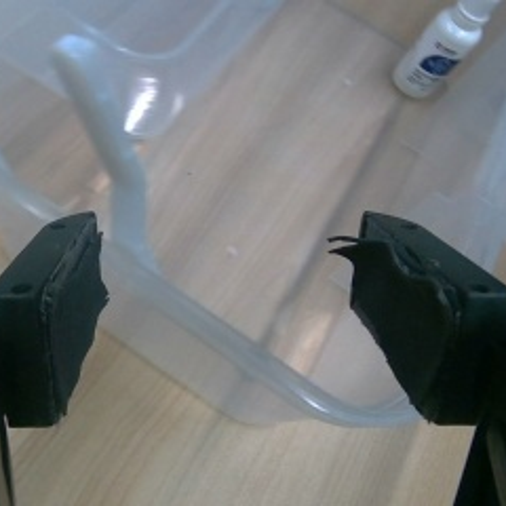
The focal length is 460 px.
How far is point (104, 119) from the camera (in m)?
0.108
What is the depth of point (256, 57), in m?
0.314
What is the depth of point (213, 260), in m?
0.245
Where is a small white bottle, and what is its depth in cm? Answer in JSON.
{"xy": [439, 51], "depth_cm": 28.7}
